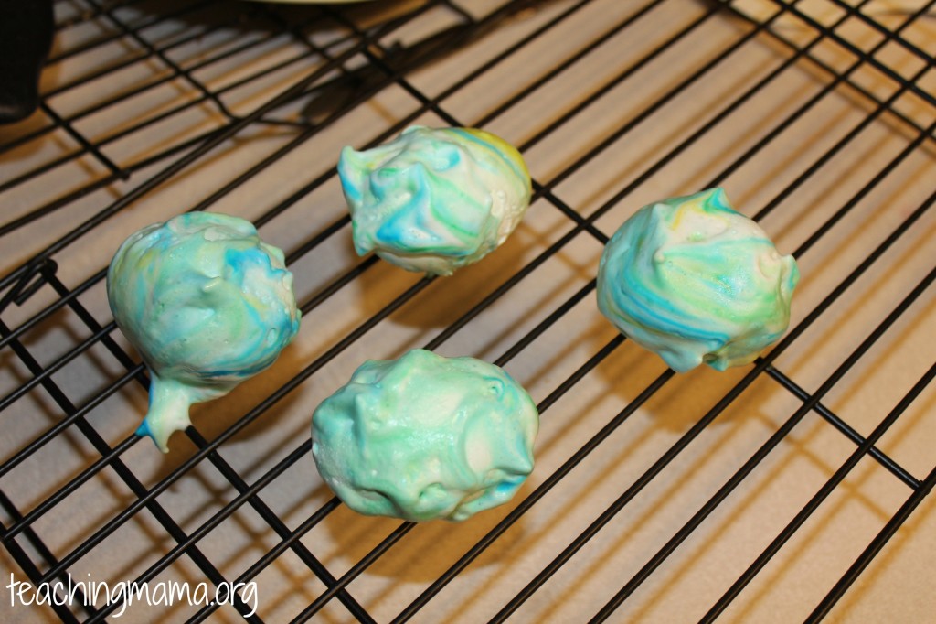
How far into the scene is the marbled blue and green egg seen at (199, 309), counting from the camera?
40.8 centimeters
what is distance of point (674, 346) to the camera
43.0 centimeters
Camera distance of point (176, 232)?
42.1 centimeters
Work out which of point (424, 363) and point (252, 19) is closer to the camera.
point (424, 363)
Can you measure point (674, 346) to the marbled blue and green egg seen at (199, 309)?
14.0 centimeters
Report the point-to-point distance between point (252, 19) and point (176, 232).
17.0 centimeters
